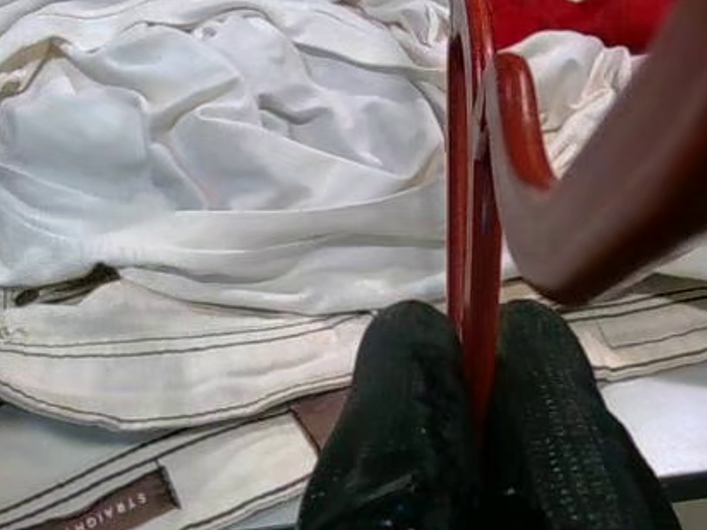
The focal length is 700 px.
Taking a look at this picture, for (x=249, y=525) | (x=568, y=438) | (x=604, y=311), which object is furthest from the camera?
(x=604, y=311)

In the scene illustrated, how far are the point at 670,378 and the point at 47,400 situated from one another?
0.669ft

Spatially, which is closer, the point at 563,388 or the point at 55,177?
the point at 563,388

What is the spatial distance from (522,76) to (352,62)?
229 millimetres

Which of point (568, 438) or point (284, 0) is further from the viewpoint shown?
point (284, 0)

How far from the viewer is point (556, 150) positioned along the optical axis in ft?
0.87

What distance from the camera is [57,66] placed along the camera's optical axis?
28.7 cm

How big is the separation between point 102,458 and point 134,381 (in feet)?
0.09

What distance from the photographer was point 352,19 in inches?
12.19

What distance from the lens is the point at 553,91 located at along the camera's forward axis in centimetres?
28.5

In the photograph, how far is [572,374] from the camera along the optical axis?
0.07m

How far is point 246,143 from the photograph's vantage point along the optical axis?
0.26m

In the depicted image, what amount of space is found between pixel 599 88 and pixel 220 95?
15.7 centimetres

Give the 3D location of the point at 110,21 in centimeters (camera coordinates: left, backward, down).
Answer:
(10.2, -30.5, -10.2)

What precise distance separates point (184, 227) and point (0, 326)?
6.7 cm

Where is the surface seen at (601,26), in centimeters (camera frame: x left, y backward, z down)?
(-13.0, -36.0, -12.5)

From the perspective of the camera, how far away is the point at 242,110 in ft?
0.87

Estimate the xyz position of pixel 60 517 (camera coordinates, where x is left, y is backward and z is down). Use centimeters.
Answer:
(8.7, -21.3, 7.5)

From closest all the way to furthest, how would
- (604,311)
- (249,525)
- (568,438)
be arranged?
(568,438) → (249,525) → (604,311)

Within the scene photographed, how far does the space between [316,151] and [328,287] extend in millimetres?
52

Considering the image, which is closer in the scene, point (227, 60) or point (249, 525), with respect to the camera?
point (249, 525)

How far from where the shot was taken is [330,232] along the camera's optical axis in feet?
0.83

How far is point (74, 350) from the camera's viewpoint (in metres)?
0.22
